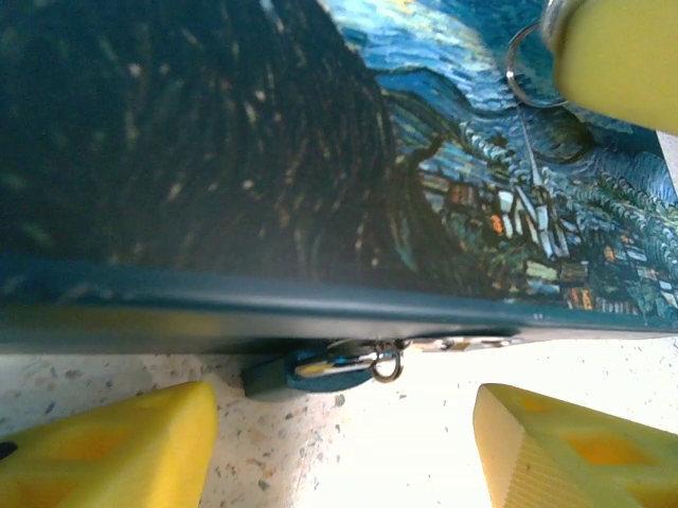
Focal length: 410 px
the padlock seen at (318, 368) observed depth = 83 mm
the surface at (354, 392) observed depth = 126 mm
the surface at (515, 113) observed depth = 73 mm
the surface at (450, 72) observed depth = 65 mm
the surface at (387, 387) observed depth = 134 mm
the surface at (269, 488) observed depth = 104 mm
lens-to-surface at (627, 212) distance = 89 mm
